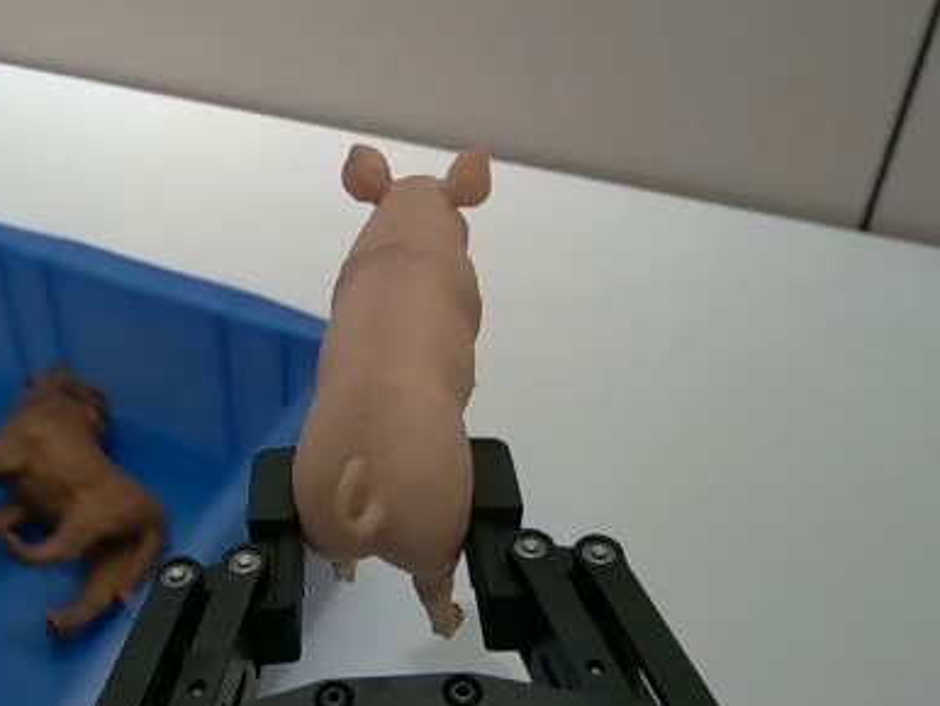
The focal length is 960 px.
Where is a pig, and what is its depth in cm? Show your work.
Location: (400, 378)
Endpoints: (318, 385), (471, 395)
Apparent size = √((471 - 318)² + (395 - 385)²) = 153 px
Physical size ≈ 2.5 cm
Depth = focal length · physical size / apparent size = 960 · 2.5 / 153 = 15.7 cm
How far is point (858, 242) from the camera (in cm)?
48.1
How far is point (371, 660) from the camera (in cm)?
28.8
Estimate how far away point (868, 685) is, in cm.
28.2
